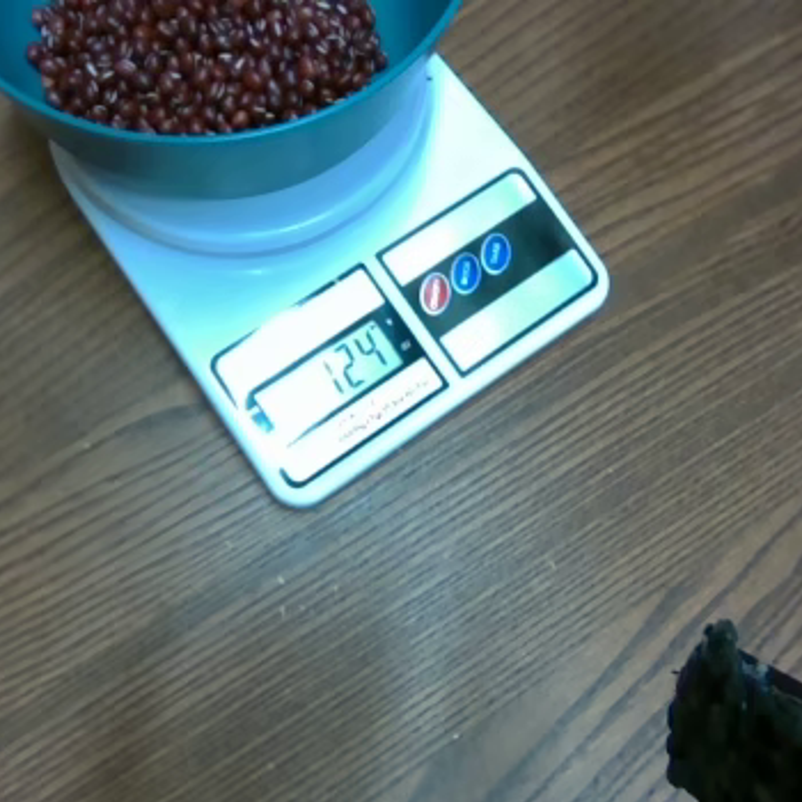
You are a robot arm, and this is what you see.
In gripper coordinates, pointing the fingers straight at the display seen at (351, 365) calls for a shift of 0.01 m right and 0.03 m down.
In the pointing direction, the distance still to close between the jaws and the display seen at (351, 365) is 0.18 m.
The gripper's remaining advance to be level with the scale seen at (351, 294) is 0.19 m.
